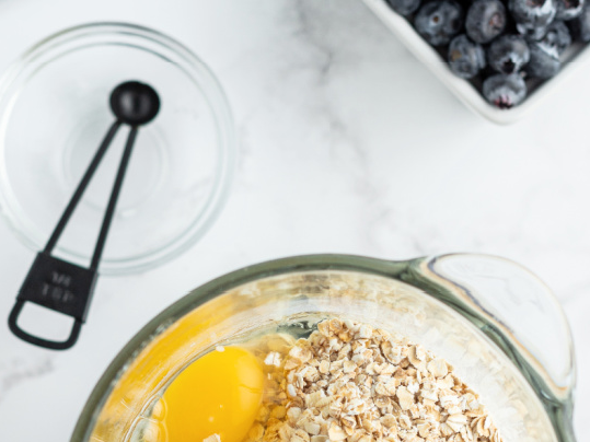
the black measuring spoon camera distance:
17 inches
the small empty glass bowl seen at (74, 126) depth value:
19 inches
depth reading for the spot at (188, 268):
18 inches
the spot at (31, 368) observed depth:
18 inches
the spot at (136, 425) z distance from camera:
16 inches
